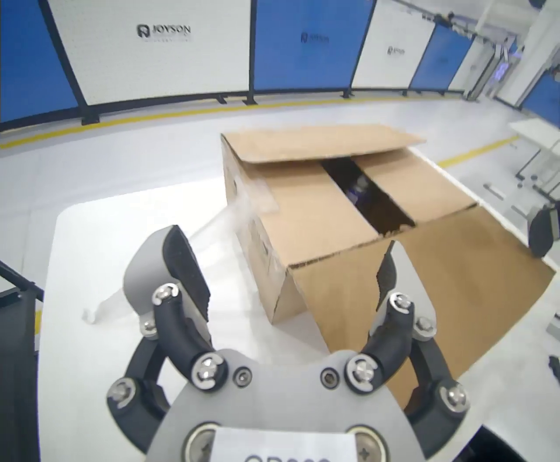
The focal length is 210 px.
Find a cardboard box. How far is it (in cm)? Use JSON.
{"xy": [313, 254], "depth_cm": 18.8}
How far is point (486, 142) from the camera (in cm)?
249.4
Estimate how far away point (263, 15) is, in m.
1.72
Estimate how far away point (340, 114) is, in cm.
229.6
